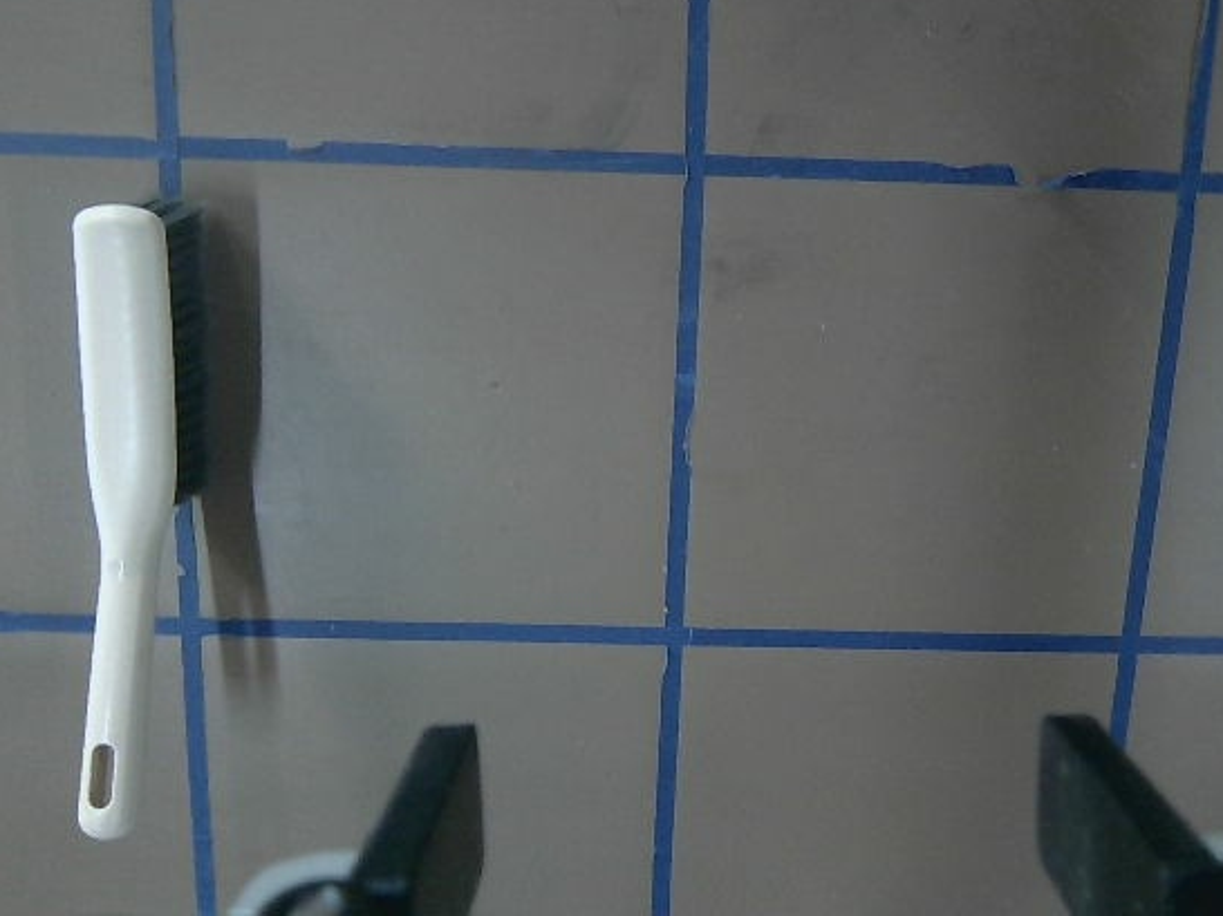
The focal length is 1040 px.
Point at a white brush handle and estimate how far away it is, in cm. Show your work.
Location: (119, 242)
Endpoints: (124, 206), (129, 829)
Span in pixels = sqrt((129 - 124)**2 + (829 - 206)**2) = 623 px
Physical span ~ 27.2 cm
Depth = focal length * physical span / span in pixels = 1040 * 27.2 / 623 = 45.4 cm
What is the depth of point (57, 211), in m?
0.482
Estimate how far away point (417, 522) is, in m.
0.515
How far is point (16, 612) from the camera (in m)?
0.519
